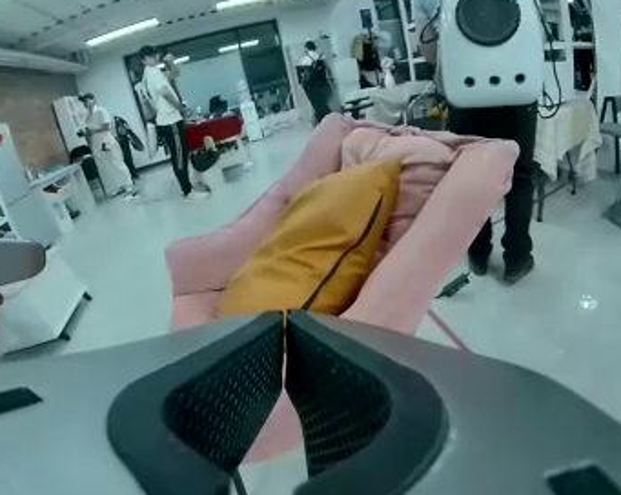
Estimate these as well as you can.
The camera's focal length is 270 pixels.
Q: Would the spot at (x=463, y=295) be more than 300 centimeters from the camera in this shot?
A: No
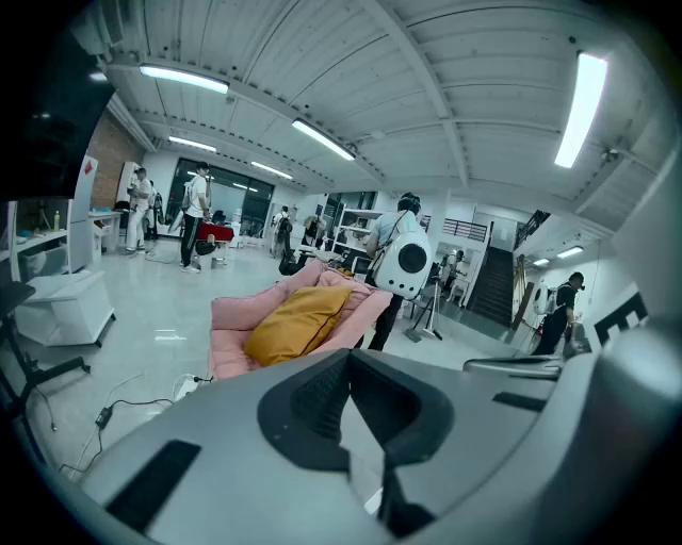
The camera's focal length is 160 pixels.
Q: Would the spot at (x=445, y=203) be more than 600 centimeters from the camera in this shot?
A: No
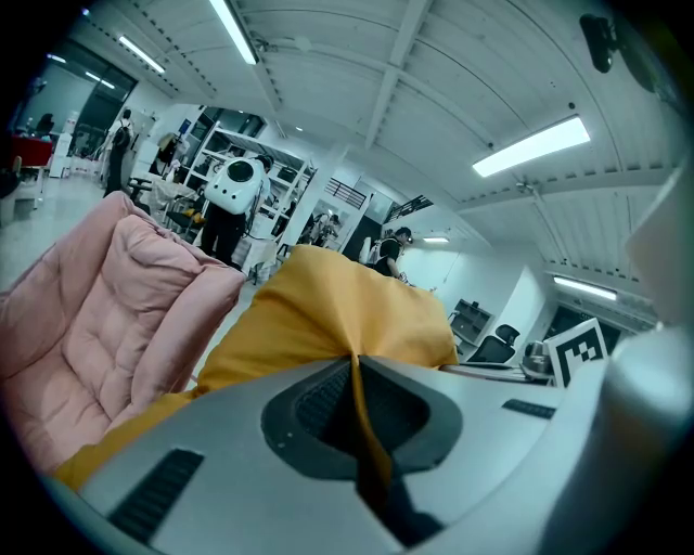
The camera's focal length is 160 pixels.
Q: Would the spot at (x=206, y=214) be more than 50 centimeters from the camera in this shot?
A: Yes
